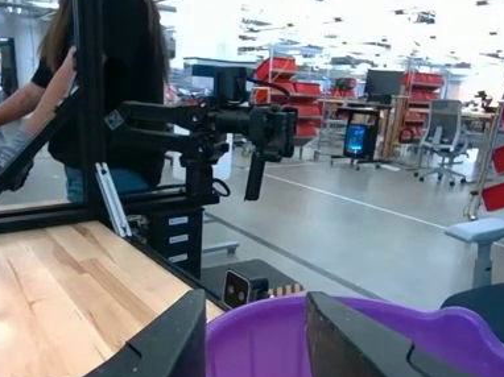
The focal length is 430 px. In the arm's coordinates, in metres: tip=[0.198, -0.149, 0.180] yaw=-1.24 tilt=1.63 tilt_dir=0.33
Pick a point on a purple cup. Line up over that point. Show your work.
Purple cup: at (257, 369)
Going straight down, the gripper lands: below the image
Error right in the image ≈ 0.018 m
Error up in the image ≈ 0.111 m
Image right, in the arm's axes = (cos(yaw), sin(yaw)) = (cos(-1.24), sin(-1.24)) = (0.325, -0.946)
Image up, in the arm's axes = (-sin(yaw), cos(yaw)) = (0.946, 0.325)
Move = error right × image right + error up × image up = 0.018 × (0.325, -0.946) + 0.111 × (0.946, 0.325) = (0.111, 0.019) m
New position = tip + move = (0.198, -0.149) + (0.111, 0.019) = (0.309, -0.130) m
Length of the move = √(0.111² + 0.019²) = 0.113 m
Lined up before moving (within 0.02 m)? 0.113 ≥ 0.02, so no
